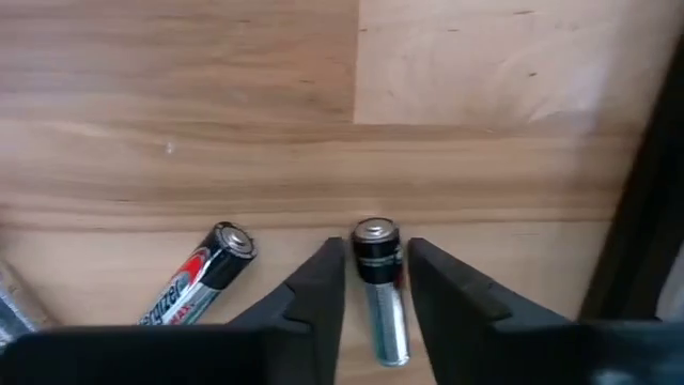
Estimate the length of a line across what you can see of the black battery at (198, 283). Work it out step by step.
Real span ≈ 1.3 cm
Opposite edges: (180, 268), (216, 298)
Span in pixels = √((216 − 180)² + (298 − 268)²) = 47 px
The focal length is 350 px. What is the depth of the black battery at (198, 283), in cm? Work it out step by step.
Distance = focal length × real span ÷ span in pixels = 350 × 1.3 ÷ 47 = 9.7 cm
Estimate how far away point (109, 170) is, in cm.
8.7
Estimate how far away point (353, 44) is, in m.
0.082
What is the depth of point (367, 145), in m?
0.092
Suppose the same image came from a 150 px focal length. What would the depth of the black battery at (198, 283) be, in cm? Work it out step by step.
Distance = focal length × real span ÷ span in pixels = 150 × 1.3 ÷ 47 = 4.1 cm
